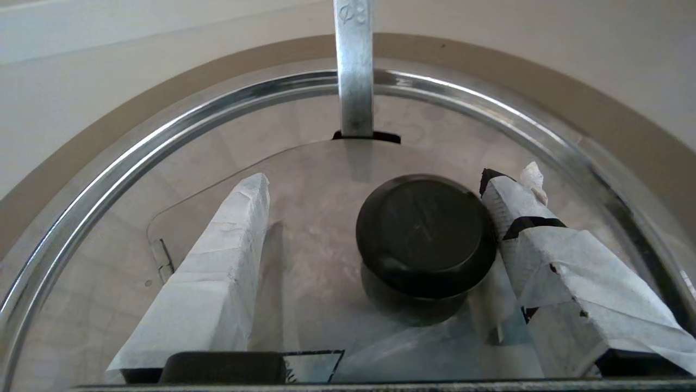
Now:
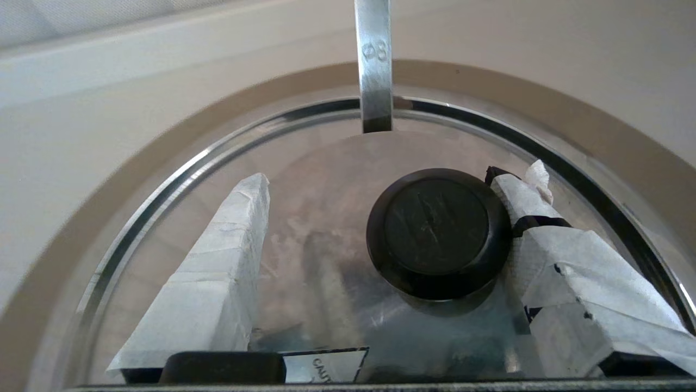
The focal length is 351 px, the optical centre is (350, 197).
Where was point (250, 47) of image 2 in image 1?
[218, 16]
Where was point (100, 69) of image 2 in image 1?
[47, 35]
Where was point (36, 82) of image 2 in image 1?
out of view
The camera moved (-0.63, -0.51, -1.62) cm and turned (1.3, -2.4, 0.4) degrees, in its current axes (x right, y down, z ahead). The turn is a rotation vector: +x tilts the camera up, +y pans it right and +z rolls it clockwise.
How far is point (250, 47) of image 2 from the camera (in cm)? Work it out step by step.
In image 1: (218, 16)
Lens distortion: small
Corrected for the turn = (218, 16) rotated by (-1.3, 2.4, -0.4) degrees = (235, 29)
Parallax in y = 29 - 47 = -18 px
Pixels from centre = 29 - 197 = -168 px
Depth = (focal length * move down - pixels from centre * move ahead) / parallax = (351 * (-0.51) - (-168) * (-1.62)) / (-18) = (-179.01 - 272.16) / (-18) = -451.17 / (-18) = 25.1 cm
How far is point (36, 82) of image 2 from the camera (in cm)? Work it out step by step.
In image 1: out of view, so can't triangulate
Depth by eye ≈ 25.3 cm
